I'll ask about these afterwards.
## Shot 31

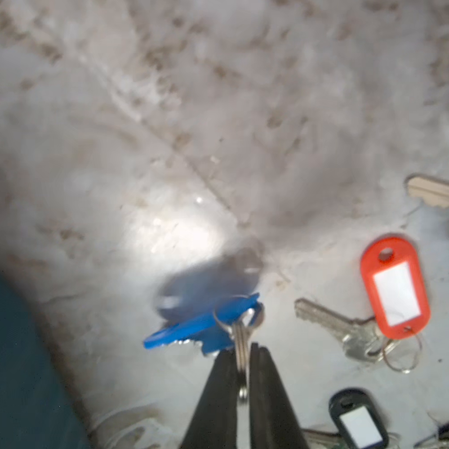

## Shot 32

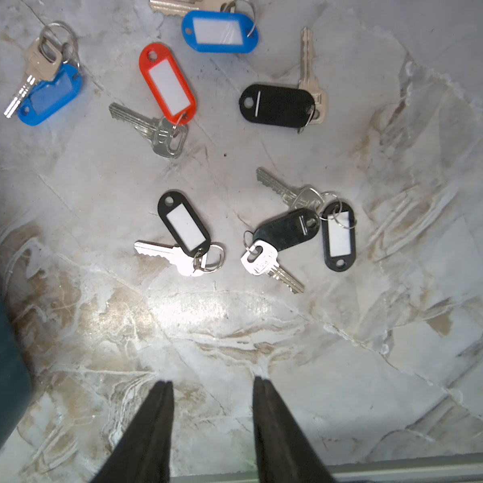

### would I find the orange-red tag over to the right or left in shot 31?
Right

